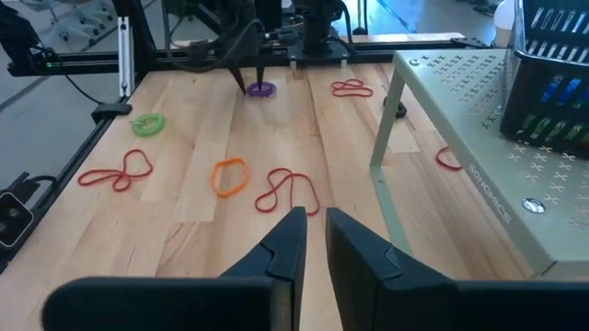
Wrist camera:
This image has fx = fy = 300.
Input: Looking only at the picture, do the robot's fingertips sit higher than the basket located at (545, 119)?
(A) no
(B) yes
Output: (A)
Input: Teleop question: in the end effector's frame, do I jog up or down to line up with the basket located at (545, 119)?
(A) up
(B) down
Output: (A)
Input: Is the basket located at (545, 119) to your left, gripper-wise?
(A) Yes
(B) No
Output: (B)
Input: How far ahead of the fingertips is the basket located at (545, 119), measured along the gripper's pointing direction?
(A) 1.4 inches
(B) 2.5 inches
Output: (B)
